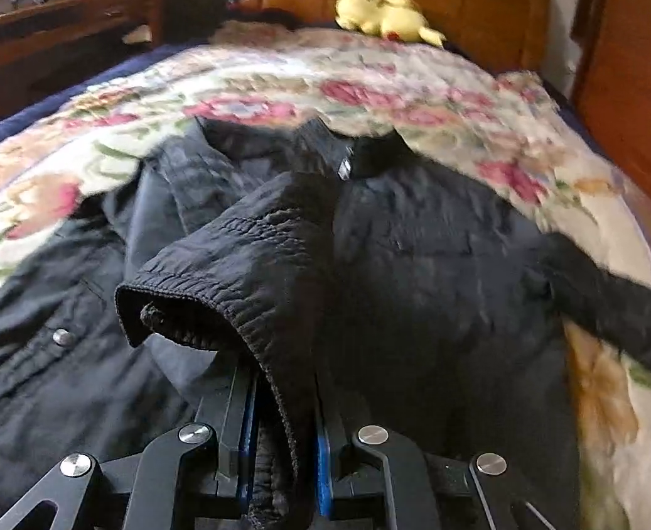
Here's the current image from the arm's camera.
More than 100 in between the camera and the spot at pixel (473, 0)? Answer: no
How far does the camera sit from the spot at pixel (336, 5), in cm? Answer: About 137.4 cm.
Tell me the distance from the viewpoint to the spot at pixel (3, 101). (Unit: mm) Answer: 833 mm from the camera.
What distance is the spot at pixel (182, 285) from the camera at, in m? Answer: 0.097 m, roughly.
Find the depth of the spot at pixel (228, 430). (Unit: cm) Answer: About 7.3 cm from the camera.
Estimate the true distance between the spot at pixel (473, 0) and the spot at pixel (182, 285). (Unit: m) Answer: About 1.779 m, straight-line.
